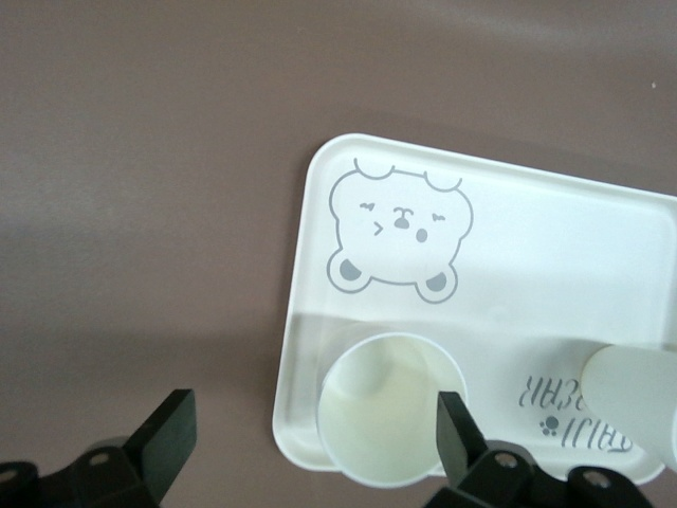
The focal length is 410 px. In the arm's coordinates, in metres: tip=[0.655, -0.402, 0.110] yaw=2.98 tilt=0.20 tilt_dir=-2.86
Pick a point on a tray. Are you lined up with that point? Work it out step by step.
Tray: pixel (307, 349)
Where the gripper would land: (298, 353)
Offset right in the picture ≈ 0.006 m
Offset up in the picture ≈ 0.002 m
Picture right, in the arm's axes = (cos(yaw), sin(yaw)) = (cos(2.98), sin(2.98)) = (-0.987, 0.161)
Picture up, in the arm's axes = (-sin(yaw), cos(yaw)) = (-0.161, -0.987)
Move = offset right × picture right + offset up × picture up = 0.006 × (-0.987, 0.161) + 0.002 × (-0.161, -0.987) = (-0.006, -0.001) m
Goal = tip + move = (0.655, -0.402) + (-0.006, -0.001) = (0.649, -0.403) m
Distance to move = √((-0.006)² + (-0.001)²) = 0.006 m
Lined up (within 0.02 m)? 0.006 < 0.02, so yes
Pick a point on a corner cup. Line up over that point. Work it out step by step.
Corner cup: pixel (388, 409)
Where the gripper would land: (298, 353)
Offset right in the picture ≈ 0.059 m
Offset up in the picture ≈ -0.041 m
Picture right, in the arm's axes = (cos(yaw), sin(yaw)) = (cos(2.98), sin(2.98)) = (-0.987, 0.161)
Picture up, in the arm's axes = (-sin(yaw), cos(yaw)) = (-0.161, -0.987)
Move = offset right × picture right + offset up × picture up = 0.059 × (-0.987, 0.161) + (-0.041) × (-0.161, -0.987) = (-0.052, 0.050) m
Goal = tip + move = (0.655, -0.402) + (-0.052, 0.050) = (0.603, -0.352) m
Distance to move = √((-0.052)² + 0.050²) = 0.072 m
Already lined up (within 0.02 m)? 0.072 ≥ 0.02, so no
